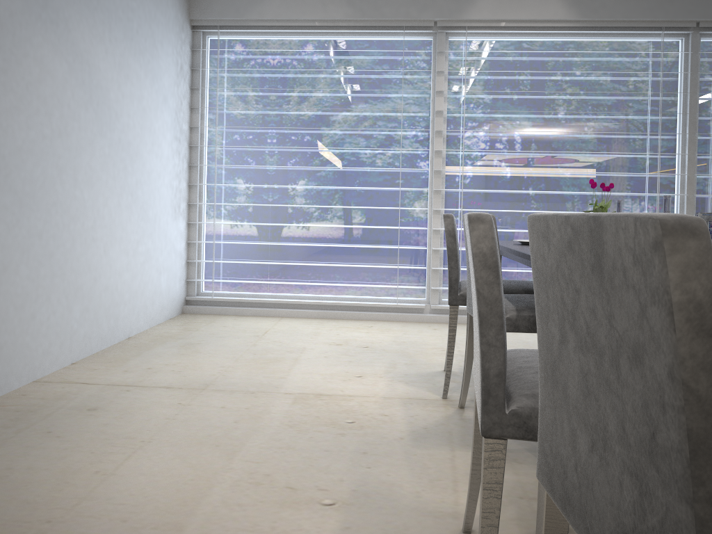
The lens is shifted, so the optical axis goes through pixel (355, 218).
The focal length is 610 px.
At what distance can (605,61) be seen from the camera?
4.37 meters

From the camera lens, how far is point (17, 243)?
2.49 m

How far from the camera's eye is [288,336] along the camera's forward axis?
3710 mm

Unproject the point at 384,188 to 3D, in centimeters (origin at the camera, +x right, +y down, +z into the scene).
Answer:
(20, -22, 439)

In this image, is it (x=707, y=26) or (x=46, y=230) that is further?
(x=707, y=26)

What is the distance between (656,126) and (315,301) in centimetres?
272

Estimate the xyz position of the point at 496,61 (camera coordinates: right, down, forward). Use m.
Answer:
(1.01, -1.13, 4.42)

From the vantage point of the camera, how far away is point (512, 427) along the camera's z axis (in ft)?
3.37

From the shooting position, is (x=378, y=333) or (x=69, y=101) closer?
(x=69, y=101)

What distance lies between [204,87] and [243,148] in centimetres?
53

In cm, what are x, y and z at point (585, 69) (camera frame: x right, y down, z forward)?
(163, -106, 438)

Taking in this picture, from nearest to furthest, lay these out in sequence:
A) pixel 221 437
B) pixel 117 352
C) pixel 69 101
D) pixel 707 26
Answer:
pixel 221 437 → pixel 69 101 → pixel 117 352 → pixel 707 26

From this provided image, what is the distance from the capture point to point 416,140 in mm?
4466

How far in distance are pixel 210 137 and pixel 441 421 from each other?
3029mm

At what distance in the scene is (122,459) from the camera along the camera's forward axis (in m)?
1.83

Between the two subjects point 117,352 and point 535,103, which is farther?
point 535,103

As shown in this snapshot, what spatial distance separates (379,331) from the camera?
394 cm

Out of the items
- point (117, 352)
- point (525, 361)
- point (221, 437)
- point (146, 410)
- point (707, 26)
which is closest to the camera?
point (525, 361)

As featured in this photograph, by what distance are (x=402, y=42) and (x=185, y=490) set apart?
140 inches

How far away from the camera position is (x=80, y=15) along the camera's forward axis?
116 inches

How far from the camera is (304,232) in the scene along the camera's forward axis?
4.53 metres

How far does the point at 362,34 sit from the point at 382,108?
1.81ft

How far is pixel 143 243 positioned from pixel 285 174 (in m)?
1.21
